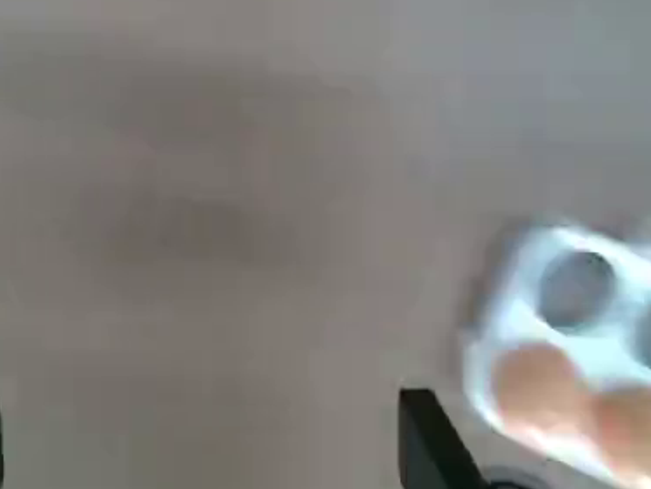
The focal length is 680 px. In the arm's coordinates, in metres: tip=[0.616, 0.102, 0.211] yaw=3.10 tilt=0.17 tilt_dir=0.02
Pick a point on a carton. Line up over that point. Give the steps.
Carton: at (615, 362)
Where the gripper would land: (293, 211)
Offset right in the picture ≈ 0.154 m
Offset up in the picture ≈ -0.060 m
Picture right, in the arm's axes = (cos(yaw), sin(yaw)) = (cos(3.10), sin(3.10)) = (-0.999, 0.042)
Picture up, in the arm's axes = (-sin(yaw), cos(yaw)) = (-0.042, -0.999)
Move = offset right × picture right + offset up × picture up = 0.154 × (-0.999, 0.042) + (-0.060) × (-0.042, -0.999) = (-0.151, 0.066) m
New position = tip + move = (0.616, 0.102) + (-0.151, 0.066) = (0.465, 0.168) m
Length of the move = √((-0.151)² + 0.066²) = 0.165 m
Lined up before the move (within 0.02 m)? 0.165 ≥ 0.02, so no
